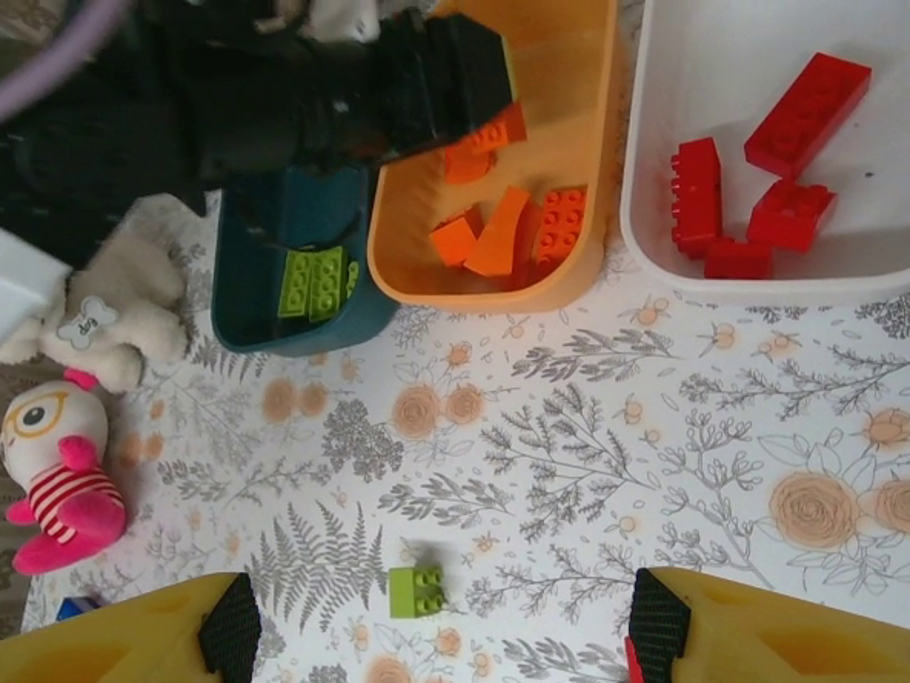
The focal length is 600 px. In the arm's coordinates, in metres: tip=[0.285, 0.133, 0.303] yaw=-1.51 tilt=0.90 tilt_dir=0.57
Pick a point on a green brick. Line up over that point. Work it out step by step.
Green brick: at (414, 585)
Going straight down, the gripper lands at: (715, 567)
Gap right in the image ≈ -0.178 m
Gap up in the image ≈ -0.007 m
Image right, in the arm's axes = (cos(yaw), sin(yaw)) = (cos(-1.51), sin(-1.51)) = (0.061, -0.998)
Image up, in the arm's axes = (-sin(yaw), cos(yaw)) = (0.998, 0.061)
Move = gap right × image right + gap up × image up = -0.178 × (0.061, -0.998) + (-0.007) × (0.998, 0.061) = (-0.018, 0.177) m
Target = tip + move = (0.285, 0.133) + (-0.018, 0.177) = (0.267, 0.310) m
Distance to move = √((-0.018)² + 0.177²) = 0.178 m
Lined up to begin with (within 0.02 m)? 0.178 ≥ 0.02, so no
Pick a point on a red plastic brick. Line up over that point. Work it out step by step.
Red plastic brick: at (830, 85)
Going straight down, the gripper lands at: (715, 567)
Gap right in the image ≈ 0.103 m
Gap up in the image ≈ 0.253 m
Image right, in the arm's axes = (cos(yaw), sin(yaw)) = (cos(-1.51), sin(-1.51)) = (0.061, -0.998)
Image up, in the arm's axes = (-sin(yaw), cos(yaw)) = (0.998, 0.061)
Move = gap right × image right + gap up × image up = 0.103 × (0.061, -0.998) + 0.253 × (0.998, 0.061) = (0.259, -0.087) m
Target = tip + move = (0.285, 0.133) + (0.259, -0.087) = (0.544, 0.046) m
Distance to move = √(0.259² + (-0.087)²) = 0.273 m
Lined up to begin with (within 0.02 m)? 0.273 ≥ 0.02, so no
